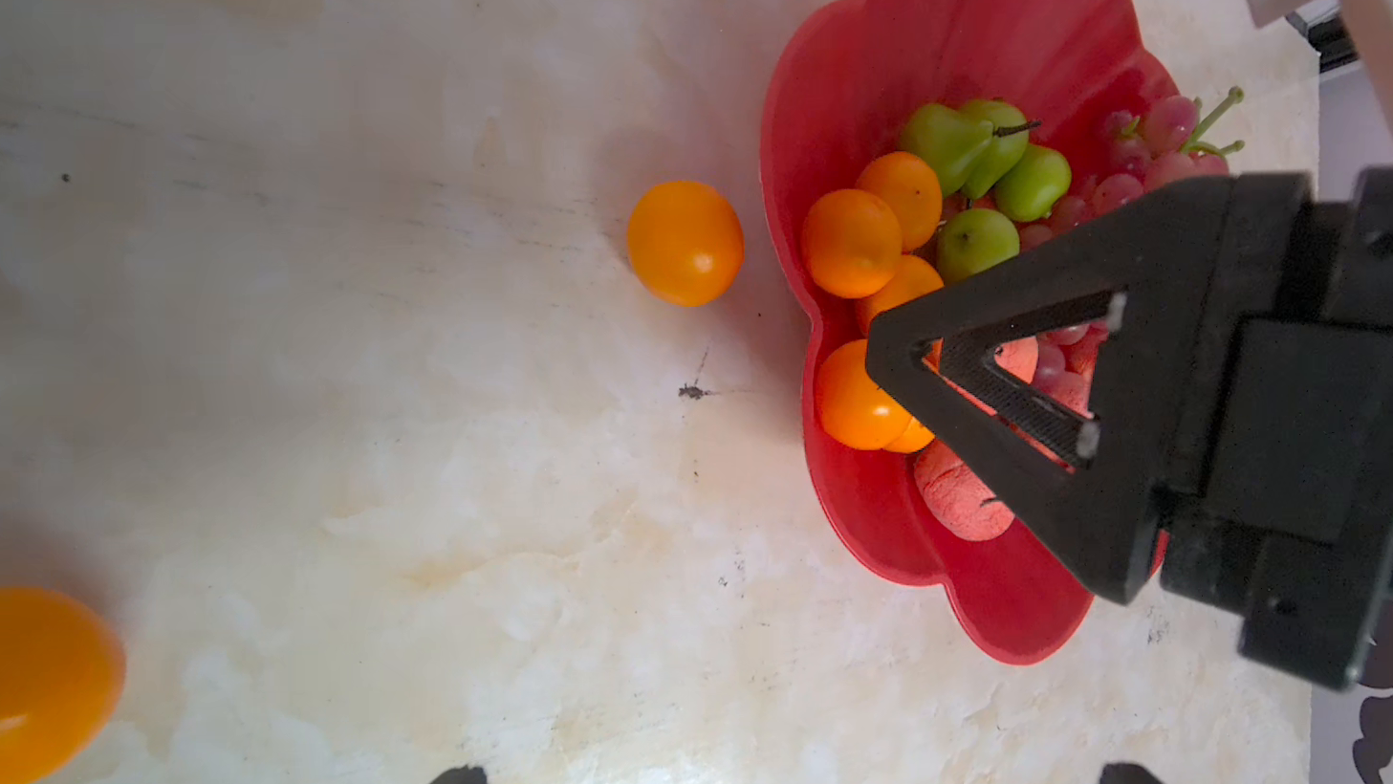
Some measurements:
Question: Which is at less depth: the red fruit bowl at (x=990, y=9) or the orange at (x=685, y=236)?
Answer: orange

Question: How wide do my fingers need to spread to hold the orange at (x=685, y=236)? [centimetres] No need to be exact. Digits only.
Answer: 3

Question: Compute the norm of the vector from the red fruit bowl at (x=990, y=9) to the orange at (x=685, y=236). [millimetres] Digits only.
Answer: 159

